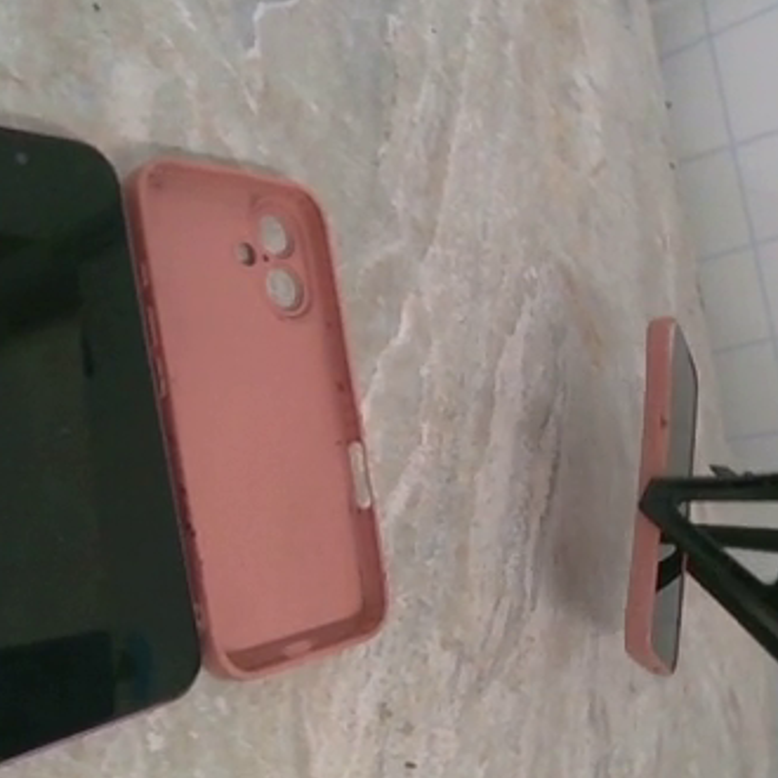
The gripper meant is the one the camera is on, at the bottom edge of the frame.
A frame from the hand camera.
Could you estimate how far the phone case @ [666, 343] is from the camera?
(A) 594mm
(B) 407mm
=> B
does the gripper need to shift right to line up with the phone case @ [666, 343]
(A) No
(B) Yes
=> B
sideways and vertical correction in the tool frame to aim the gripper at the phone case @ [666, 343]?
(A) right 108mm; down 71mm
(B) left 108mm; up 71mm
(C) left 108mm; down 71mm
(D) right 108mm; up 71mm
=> A
